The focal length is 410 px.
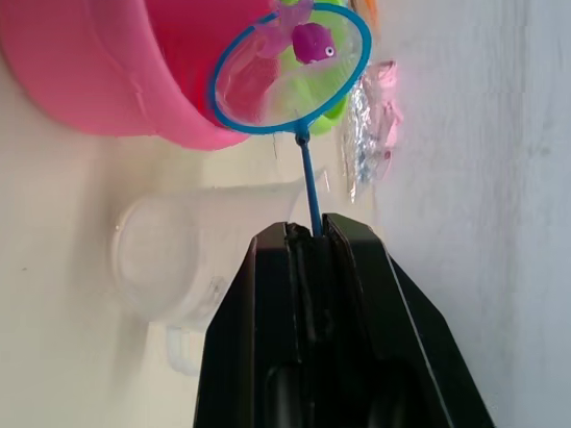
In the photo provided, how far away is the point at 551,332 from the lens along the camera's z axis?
0.682 m

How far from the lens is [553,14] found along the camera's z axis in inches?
21.30

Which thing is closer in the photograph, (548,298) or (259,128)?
(259,128)

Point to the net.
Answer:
(291, 69)

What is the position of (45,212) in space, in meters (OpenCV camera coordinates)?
(-0.107, 0.000, 0.180)

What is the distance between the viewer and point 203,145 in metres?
0.163

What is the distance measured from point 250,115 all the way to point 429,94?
0.560 meters

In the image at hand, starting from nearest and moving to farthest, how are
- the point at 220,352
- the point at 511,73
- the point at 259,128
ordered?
the point at 220,352 < the point at 259,128 < the point at 511,73

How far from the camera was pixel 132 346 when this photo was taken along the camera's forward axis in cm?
22.4

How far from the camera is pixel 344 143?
0.541m

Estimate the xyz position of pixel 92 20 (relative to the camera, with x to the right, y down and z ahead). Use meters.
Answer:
(-0.061, -0.061, 0.126)

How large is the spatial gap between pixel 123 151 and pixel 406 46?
0.544 m

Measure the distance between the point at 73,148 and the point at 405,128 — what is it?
1.876 ft

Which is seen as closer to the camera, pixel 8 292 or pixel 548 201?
pixel 8 292

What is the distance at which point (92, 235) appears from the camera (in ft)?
0.660

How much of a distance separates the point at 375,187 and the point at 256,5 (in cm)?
54.1

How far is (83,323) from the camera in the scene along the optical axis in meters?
0.198

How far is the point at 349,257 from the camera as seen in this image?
70 mm
